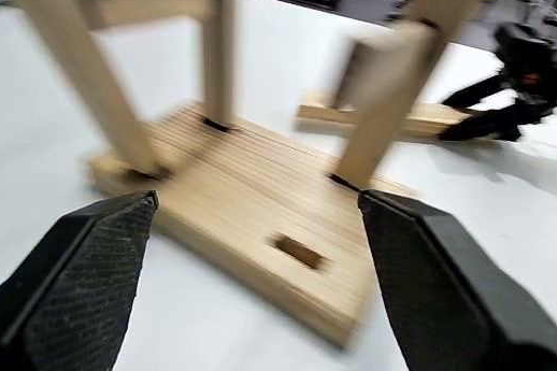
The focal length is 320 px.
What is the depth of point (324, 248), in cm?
20.4
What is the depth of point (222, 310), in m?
0.190
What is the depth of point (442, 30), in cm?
17.8
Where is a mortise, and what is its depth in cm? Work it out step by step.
Position in the image: (308, 257)
Edge pixels: (276, 238), (321, 265)
Size in pixels = sqrt((321 - 276)^2 + (265 - 238)^2) = 52 px
Physical size ≈ 3.2 cm
Distance = focal length * physical size / size in pixels = 320 * 3.2 / 52 = 19.7 cm
